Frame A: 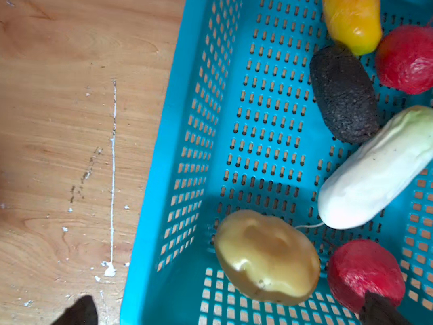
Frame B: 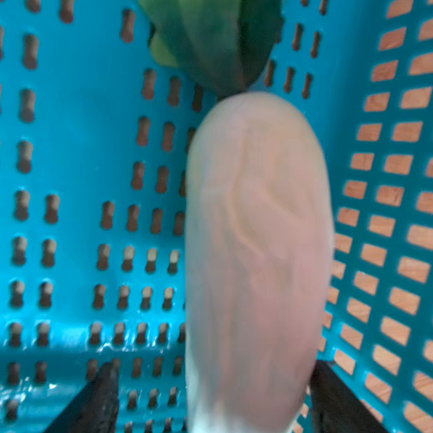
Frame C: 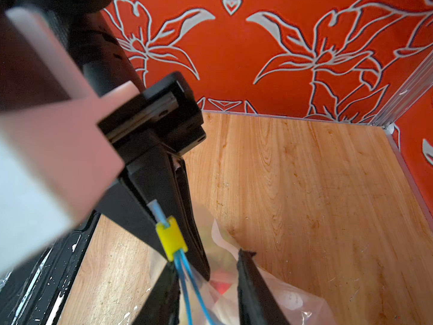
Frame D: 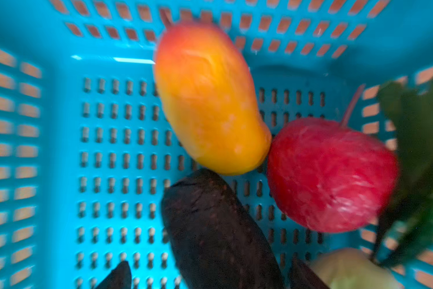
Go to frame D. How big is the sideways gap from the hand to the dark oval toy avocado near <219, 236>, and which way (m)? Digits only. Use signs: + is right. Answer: +0.005
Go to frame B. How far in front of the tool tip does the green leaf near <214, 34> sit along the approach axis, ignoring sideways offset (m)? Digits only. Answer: 0.033
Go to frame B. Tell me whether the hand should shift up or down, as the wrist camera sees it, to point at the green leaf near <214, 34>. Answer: up
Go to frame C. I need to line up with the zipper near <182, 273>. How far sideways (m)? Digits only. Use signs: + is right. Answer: -0.010
